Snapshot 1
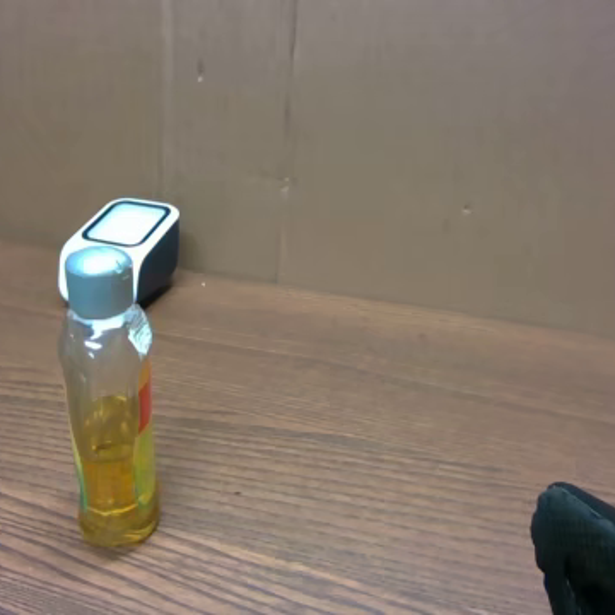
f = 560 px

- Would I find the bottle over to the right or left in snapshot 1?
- left
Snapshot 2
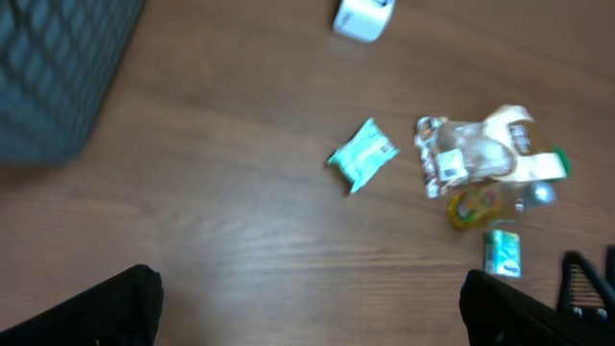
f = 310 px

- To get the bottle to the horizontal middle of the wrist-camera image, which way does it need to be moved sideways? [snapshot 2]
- left
